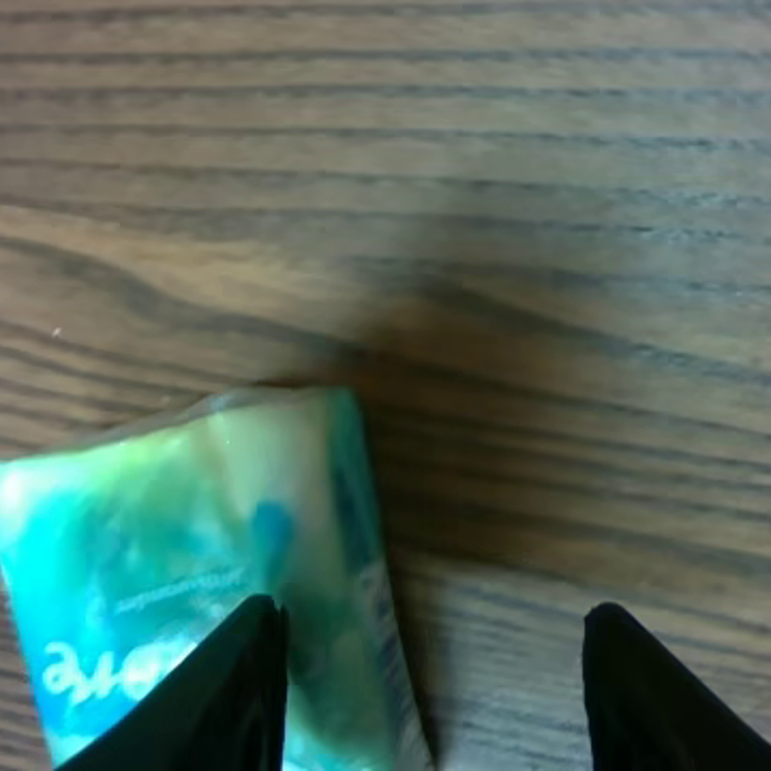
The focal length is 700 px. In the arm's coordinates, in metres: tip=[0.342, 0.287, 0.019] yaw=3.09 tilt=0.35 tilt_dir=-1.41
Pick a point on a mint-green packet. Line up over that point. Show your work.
Mint-green packet: pixel (185, 515)
Where the gripper would land: (467, 571)
Offset right in the picture ~ -0.039 m
Offset up in the picture ~ 0.016 m
Picture right, in the arm's axes = (cos(yaw), sin(yaw)) = (cos(3.09), sin(3.09)) = (-0.999, 0.052)
Picture up, in the arm's axes = (-sin(yaw), cos(yaw)) = (-0.052, -0.999)
Move = offset right * picture right + offset up * picture up = -0.039 * (-0.999, 0.052) + 0.016 * (-0.052, -0.999) = (0.038, -0.018) m
Goal = tip + move = (0.342, 0.287) + (0.038, -0.018) = (0.380, 0.269) m
Distance to move = sqrt(0.038**2 + (-0.018)**2) = 0.042 m
Lined up to begin with (within 0.02 m)? 0.042 >= 0.02, so no
